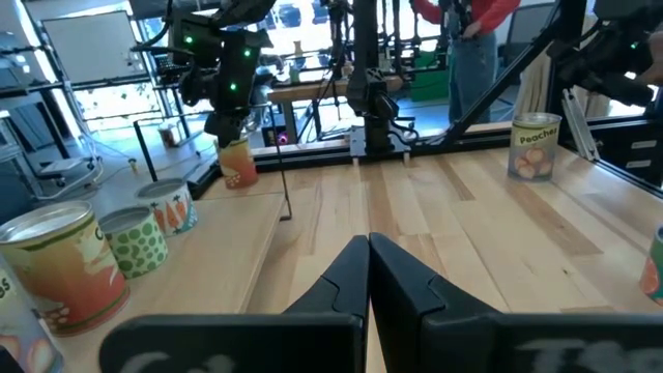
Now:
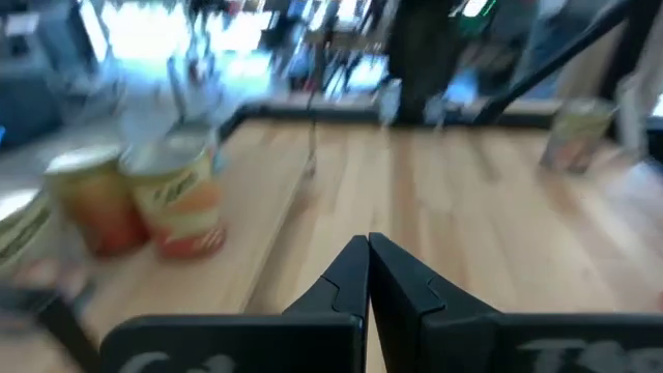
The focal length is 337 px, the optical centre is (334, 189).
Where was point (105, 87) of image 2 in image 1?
[80, 163]
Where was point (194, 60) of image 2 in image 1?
[168, 129]
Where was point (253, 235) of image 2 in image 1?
[232, 283]
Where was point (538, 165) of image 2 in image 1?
[505, 179]
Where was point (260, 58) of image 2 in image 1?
hidden
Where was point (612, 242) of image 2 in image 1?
[586, 240]
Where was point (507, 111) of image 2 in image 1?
[467, 132]
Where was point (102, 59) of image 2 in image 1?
[77, 135]
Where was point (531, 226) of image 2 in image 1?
[508, 235]
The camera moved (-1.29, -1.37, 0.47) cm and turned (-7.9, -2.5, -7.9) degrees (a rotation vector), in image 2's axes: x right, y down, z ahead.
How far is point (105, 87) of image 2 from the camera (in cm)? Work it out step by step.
Match in image 1: (80, 163)
Lens distortion: small
With the camera's turn undone = (80, 163) rotated by (7.9, 2.5, 7.9) degrees = (105, 83)
Parallax in y = 83 - 87 = -4 px, too small to triangulate
Depth: about 330.1 cm
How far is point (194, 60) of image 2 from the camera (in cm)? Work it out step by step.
Match in image 1: (168, 129)
Lens distortion: small
With the camera's turn undone = (168, 129) rotated by (7.9, 2.5, 7.9) degrees = (193, 59)
Parallax in x = 193 - 194 = -1 px, too small to triangulate
Depth: about 351.8 cm
